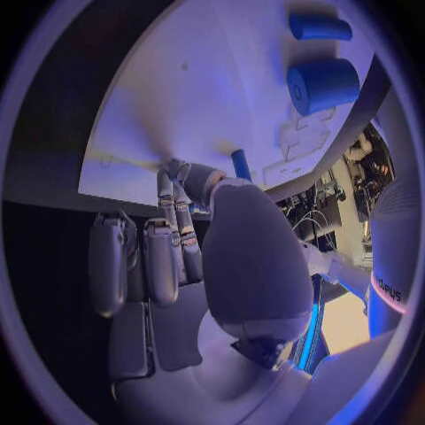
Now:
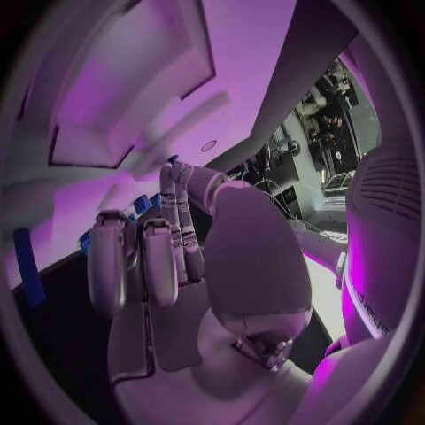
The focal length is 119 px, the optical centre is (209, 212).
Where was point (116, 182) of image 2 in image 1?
[259, 171]
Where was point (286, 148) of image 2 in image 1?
[332, 192]
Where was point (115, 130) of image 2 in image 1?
[296, 153]
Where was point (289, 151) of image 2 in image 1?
[334, 195]
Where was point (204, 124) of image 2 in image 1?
[301, 160]
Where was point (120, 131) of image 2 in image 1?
[296, 153]
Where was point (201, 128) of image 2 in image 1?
[299, 161]
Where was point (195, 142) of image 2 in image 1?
[293, 167]
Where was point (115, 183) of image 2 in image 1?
[259, 171]
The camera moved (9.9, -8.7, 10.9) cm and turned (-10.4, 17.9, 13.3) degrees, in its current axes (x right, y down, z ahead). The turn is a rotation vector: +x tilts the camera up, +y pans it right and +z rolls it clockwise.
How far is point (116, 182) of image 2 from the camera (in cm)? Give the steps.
Same point in image 1: (259, 171)
Lens distortion: too large to triangulate
Estimated depth ≈ 9.4 cm
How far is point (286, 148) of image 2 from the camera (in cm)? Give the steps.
Same point in image 1: (332, 192)
Lens distortion: too large to triangulate
Estimated depth ≈ 127.3 cm
